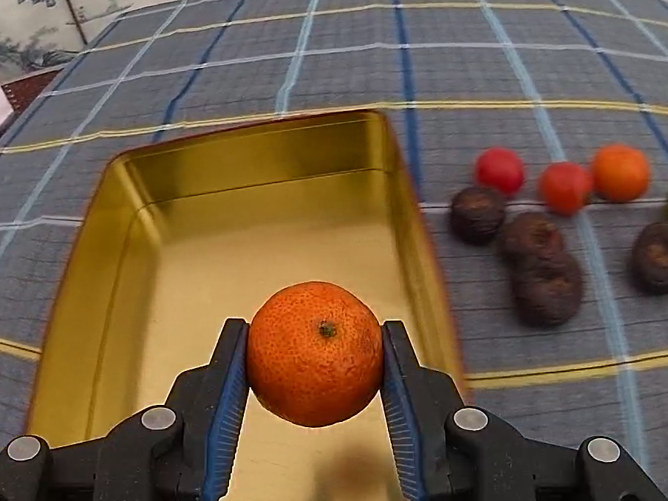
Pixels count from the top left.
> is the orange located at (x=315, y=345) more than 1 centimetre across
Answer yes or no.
yes
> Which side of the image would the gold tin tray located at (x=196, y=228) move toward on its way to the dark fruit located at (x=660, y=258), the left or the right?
right
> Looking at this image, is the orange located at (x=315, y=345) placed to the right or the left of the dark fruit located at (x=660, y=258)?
left
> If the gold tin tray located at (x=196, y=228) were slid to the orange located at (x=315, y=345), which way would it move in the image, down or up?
down
